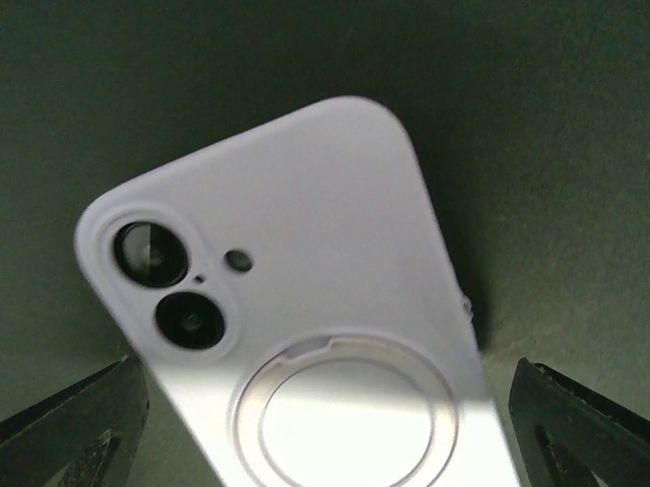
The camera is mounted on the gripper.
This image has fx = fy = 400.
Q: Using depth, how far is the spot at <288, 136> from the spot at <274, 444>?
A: 7.5 cm
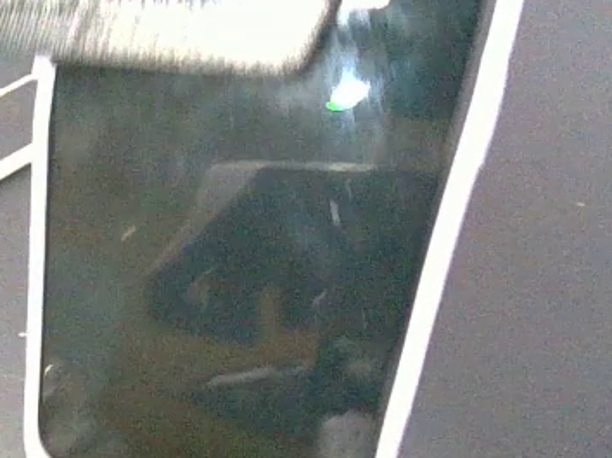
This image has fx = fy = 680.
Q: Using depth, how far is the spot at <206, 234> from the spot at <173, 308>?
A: 1.6 cm
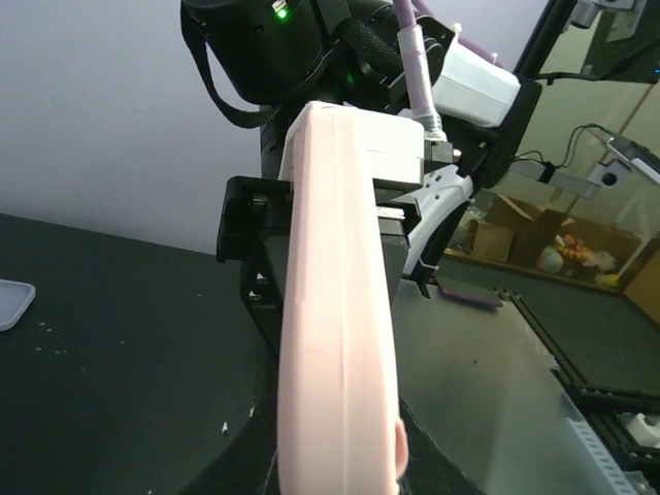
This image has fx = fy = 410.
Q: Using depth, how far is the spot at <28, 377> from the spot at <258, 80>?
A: 42.6 cm
